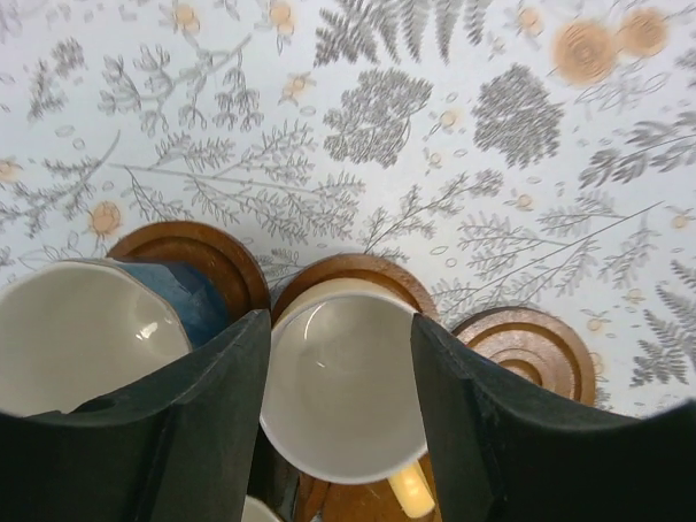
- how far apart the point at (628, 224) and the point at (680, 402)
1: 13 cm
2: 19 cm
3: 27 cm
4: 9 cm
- 1
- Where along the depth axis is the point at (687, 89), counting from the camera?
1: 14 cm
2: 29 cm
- 2
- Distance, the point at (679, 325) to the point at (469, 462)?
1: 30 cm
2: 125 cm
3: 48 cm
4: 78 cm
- 1
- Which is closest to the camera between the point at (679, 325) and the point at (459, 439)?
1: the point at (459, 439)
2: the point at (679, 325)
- 1
